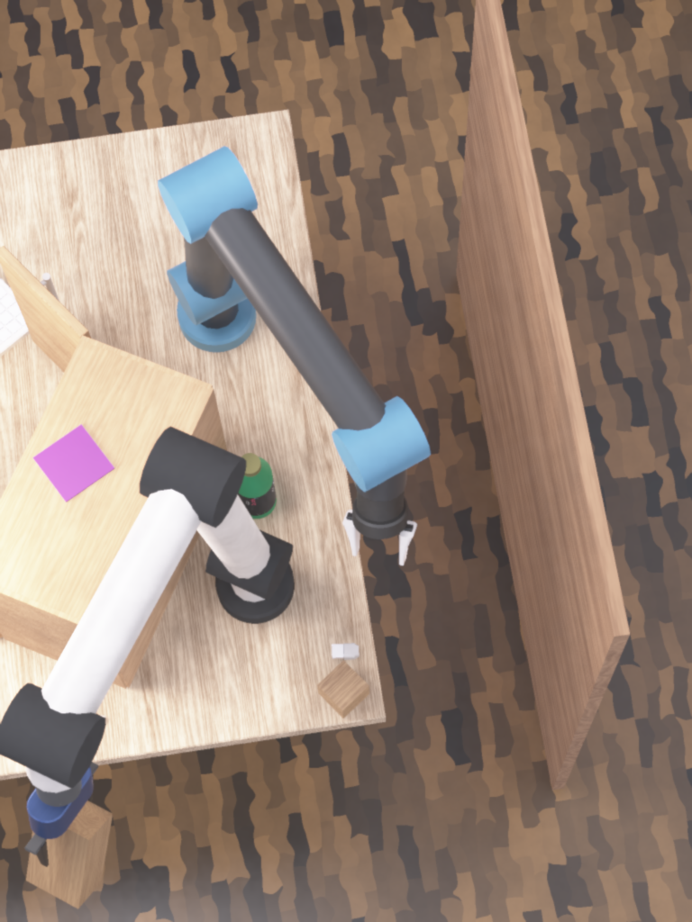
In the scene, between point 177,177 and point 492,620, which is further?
point 492,620

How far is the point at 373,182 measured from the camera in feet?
12.566

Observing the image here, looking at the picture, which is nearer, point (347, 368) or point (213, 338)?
point (347, 368)

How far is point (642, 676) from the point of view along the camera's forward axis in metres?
3.489

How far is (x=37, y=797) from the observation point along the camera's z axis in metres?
2.245

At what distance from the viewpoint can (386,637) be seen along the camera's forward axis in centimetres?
352.3

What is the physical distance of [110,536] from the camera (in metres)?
2.534

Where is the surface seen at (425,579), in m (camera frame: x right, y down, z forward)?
(0.141, 0.210, 3.557)

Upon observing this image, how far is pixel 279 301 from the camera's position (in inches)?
98.04

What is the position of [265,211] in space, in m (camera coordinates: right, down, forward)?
(-0.122, -0.377, 3.026)

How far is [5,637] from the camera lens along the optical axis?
9.136ft

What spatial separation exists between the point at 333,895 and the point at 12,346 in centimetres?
109.8

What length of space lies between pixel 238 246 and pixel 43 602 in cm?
50.6

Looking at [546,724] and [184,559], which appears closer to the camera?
[184,559]

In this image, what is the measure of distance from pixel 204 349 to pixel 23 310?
27.7 cm

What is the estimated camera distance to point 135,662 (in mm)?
2756

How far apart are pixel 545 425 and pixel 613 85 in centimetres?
128.7
